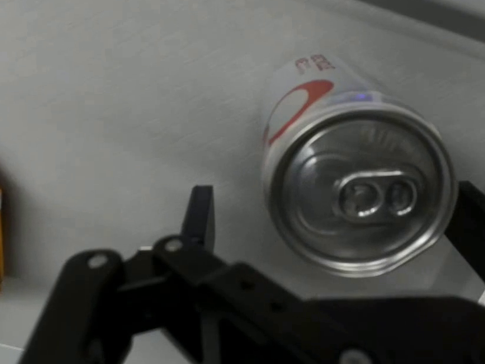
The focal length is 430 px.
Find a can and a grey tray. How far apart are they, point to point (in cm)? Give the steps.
Can: pixel (361, 182), depth ≈ 12.1 cm
Grey tray: pixel (102, 49), depth ≈ 21.3 cm
Offset in the image plane ≈ 12.0 cm
Depth offset = 21.3 - 12.1 = 9.2 cm
Distance = sqrt(offset in the image plane^2 + depth offset^2) = sqrt(12.0^2 + 9.2^2) = 15.1 cm
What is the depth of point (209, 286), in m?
0.091
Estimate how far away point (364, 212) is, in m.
0.125
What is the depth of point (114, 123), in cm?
22.7
